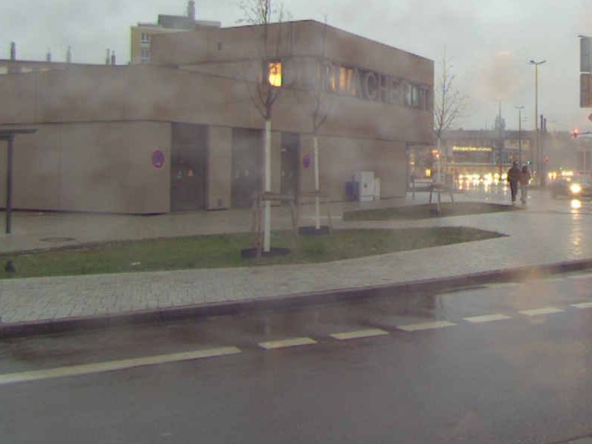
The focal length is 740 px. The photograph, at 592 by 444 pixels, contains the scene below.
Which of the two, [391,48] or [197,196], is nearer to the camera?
[197,196]

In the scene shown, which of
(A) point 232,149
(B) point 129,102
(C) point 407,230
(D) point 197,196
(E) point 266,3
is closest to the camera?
(E) point 266,3

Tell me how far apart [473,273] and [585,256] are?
245 centimetres

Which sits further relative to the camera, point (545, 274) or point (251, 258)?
point (251, 258)

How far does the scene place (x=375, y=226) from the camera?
19.2 meters

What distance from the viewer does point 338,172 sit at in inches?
1324

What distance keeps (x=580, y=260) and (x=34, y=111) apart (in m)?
20.7

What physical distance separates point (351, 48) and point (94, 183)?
14.1 metres

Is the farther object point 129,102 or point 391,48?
point 391,48

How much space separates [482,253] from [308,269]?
3096mm

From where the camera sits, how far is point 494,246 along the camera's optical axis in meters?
12.7

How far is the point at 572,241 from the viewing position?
43.2 feet

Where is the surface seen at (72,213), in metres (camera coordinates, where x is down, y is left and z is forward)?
(-0.30, 6.43, 23.22)

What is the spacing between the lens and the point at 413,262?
34.8 feet

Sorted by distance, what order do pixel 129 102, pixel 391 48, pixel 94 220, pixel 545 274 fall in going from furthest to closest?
1. pixel 391 48
2. pixel 129 102
3. pixel 94 220
4. pixel 545 274

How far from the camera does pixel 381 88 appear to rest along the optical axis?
36.9 meters

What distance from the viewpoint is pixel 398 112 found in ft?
126

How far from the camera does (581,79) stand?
961 inches

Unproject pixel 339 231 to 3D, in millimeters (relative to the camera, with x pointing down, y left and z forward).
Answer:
(229, -1090, 18385)

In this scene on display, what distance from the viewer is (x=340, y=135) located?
110ft

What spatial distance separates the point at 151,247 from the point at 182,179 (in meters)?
9.57

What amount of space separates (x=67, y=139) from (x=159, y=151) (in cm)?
347

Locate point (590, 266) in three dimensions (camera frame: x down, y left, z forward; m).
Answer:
(0.64, -4.17, 10.08)
